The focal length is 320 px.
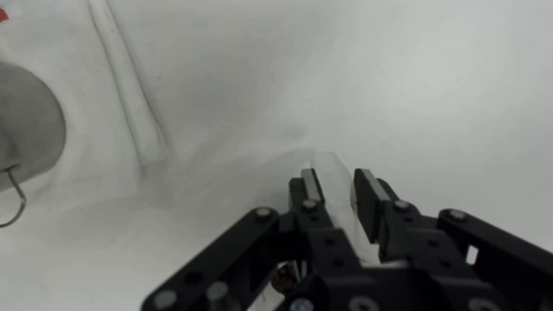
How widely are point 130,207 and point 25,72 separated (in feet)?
0.399

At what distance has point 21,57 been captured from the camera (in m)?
0.235

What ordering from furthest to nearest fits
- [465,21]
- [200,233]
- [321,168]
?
1. [200,233]
2. [465,21]
3. [321,168]

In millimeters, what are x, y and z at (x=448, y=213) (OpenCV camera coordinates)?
(66, 22, 122)

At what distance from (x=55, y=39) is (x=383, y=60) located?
0.238m

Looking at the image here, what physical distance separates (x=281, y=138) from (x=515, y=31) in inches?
7.00

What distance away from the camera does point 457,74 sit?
8.87 inches

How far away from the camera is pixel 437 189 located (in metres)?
0.240

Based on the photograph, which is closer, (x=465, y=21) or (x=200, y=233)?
(x=465, y=21)

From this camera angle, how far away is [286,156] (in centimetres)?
24.3

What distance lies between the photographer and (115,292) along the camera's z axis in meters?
0.278

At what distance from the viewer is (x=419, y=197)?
24.3cm

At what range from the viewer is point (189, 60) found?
23.5 centimetres

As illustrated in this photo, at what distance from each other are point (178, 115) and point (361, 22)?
0.151 meters

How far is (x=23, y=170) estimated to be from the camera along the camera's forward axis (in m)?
0.214

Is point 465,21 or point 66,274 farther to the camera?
point 66,274

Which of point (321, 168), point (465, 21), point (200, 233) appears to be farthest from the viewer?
point (200, 233)

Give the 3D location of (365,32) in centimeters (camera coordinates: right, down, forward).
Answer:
(6.3, -8.8, 22.4)

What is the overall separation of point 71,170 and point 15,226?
8.3cm

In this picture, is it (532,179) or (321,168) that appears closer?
(321,168)

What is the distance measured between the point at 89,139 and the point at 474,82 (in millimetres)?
288

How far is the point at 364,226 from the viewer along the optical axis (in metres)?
0.150

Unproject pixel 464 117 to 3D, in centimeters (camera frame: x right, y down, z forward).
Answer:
(13.7, -2.8, 23.0)
